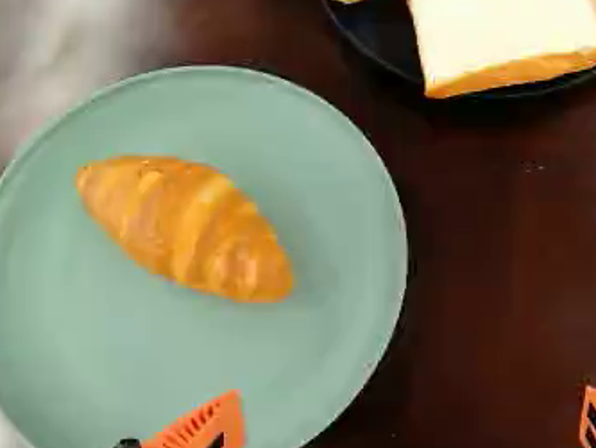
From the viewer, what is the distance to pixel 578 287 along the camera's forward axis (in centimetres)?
22.9

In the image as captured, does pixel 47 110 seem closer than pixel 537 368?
No

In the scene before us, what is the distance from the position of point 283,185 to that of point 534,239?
0.533ft

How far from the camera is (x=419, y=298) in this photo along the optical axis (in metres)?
0.250

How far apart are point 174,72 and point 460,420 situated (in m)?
0.286

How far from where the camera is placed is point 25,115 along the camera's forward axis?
0.362m

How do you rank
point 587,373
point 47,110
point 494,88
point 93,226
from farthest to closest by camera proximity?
point 47,110 > point 93,226 > point 494,88 > point 587,373

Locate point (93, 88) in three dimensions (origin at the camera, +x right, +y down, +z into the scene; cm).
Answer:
(-13.4, -8.9, 35.9)

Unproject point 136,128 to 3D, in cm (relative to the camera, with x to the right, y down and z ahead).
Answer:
(-10.0, -5.9, 32.8)

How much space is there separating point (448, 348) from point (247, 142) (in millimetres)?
183

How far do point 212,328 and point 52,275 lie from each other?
10.9 cm

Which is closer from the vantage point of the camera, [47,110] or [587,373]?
[587,373]

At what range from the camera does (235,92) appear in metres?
0.316

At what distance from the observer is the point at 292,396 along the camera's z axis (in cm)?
23.3

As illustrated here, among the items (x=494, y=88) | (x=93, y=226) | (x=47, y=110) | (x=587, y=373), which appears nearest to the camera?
(x=587, y=373)

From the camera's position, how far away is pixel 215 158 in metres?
0.309

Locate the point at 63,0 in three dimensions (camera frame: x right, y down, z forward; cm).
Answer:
(-16.3, -15.7, 39.4)

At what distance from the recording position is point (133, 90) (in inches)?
13.14

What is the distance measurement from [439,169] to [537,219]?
0.238 ft

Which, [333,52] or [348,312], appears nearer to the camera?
[348,312]

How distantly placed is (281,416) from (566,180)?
231 millimetres

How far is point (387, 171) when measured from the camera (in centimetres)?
28.9

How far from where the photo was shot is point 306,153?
0.289 metres
